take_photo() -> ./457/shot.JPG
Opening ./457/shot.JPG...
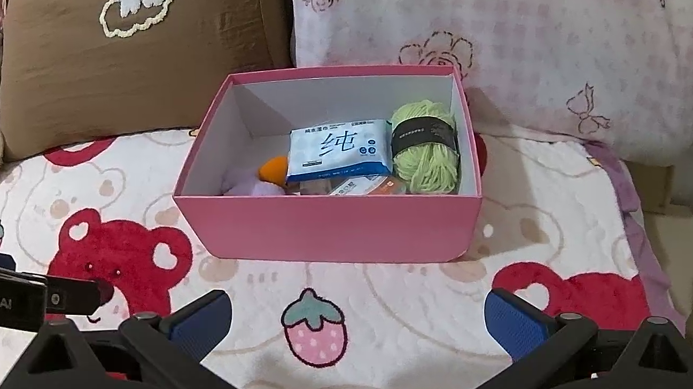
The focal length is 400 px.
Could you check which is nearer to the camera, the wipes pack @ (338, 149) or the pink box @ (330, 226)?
pink box
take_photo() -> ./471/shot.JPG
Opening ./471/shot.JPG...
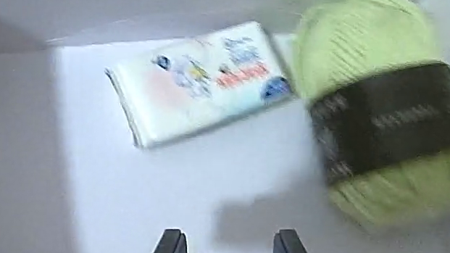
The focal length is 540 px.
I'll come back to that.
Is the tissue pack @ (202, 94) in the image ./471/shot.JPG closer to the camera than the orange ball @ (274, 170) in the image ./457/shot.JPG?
yes
